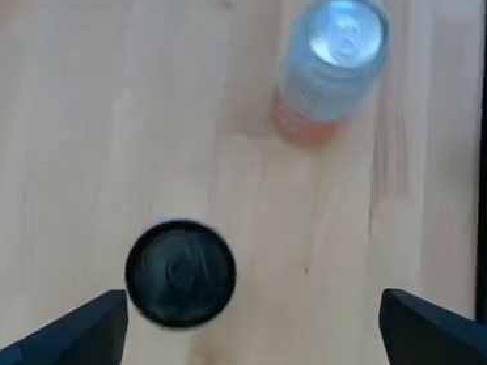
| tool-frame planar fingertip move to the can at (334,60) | 6.6cm to the right, 6.7cm up |
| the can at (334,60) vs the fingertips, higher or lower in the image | higher |
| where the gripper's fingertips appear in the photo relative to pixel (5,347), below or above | above |
